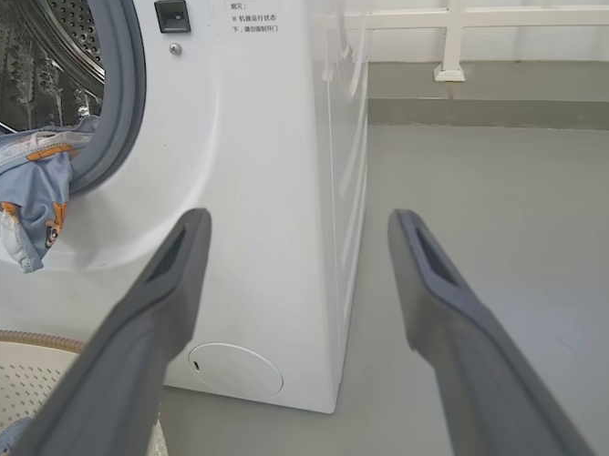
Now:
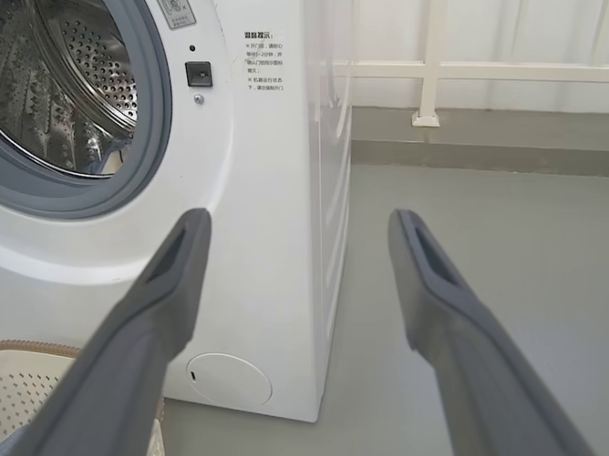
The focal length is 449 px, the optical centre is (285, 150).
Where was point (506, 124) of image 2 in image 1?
[538, 76]
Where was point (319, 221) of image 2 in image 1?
[332, 194]
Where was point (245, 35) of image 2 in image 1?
out of view
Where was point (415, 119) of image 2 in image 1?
[437, 74]
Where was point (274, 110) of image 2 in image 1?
[268, 57]
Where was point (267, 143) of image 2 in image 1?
[262, 100]
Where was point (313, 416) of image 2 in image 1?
[329, 407]
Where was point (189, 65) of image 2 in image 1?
[159, 4]
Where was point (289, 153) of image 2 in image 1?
[290, 112]
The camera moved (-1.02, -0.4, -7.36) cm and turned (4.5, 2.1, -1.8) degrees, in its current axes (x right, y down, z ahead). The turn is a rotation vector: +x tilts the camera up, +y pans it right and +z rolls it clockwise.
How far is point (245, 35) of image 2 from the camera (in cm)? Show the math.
In image 1: out of view, so can't triangulate
Depth by eye ≈ 32.6 cm
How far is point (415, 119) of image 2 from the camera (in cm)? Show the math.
In image 1: (437, 74)
Lens distortion: small
Corrected for the turn = (437, 74) rotated by (-4.5, -2.1, 1.8) degrees = (419, 115)
Parallax in x = 419 - 415 = 4 px, too small to triangulate
Depth by eye ≈ 115.2 cm
